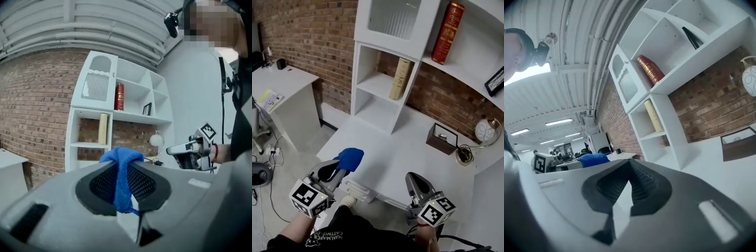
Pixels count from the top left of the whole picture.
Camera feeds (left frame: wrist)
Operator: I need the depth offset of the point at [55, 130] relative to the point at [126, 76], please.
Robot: Something like -28.4 centimetres.
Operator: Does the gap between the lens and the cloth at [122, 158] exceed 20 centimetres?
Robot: no
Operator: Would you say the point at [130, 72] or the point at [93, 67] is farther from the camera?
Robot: The farther one is the point at [130, 72].
